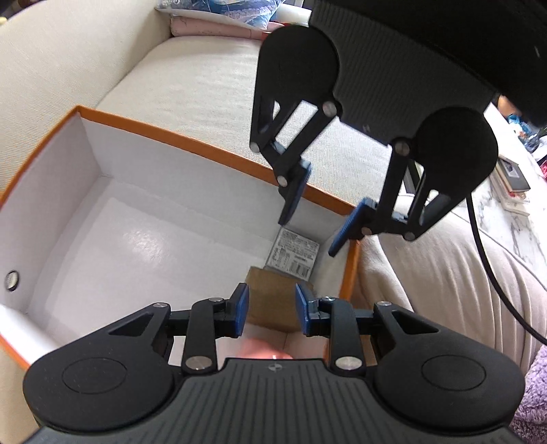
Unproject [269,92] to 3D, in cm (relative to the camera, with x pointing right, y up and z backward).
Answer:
(-0.5, 6.6, -11.1)

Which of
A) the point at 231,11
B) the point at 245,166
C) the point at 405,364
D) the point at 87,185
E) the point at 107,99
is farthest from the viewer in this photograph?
the point at 231,11

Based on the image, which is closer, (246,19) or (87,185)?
(87,185)

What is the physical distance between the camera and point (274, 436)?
3.8 centimetres

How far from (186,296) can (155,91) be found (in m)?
0.344

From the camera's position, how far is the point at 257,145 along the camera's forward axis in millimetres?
145

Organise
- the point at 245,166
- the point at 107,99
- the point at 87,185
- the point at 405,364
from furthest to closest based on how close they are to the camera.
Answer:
1. the point at 107,99
2. the point at 87,185
3. the point at 245,166
4. the point at 405,364

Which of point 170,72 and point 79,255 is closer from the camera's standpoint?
point 79,255

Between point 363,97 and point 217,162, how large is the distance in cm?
13.4

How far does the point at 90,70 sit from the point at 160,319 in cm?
56.3

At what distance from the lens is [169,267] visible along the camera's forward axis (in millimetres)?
224

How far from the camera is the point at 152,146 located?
0.200 meters

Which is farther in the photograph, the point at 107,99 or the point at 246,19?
the point at 246,19

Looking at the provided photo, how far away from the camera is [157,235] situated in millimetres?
236

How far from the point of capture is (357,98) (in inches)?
3.76

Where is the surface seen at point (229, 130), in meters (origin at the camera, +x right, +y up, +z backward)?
(-0.068, 0.131, -0.320)

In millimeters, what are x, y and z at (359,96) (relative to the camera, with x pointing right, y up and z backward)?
(34, 56, -94)

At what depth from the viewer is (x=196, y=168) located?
0.684ft

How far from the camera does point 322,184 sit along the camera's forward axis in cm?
32.7

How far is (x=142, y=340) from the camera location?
6.5 cm

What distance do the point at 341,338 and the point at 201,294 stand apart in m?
0.175

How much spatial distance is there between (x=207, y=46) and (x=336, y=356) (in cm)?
61.0

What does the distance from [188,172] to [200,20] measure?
0.579 metres
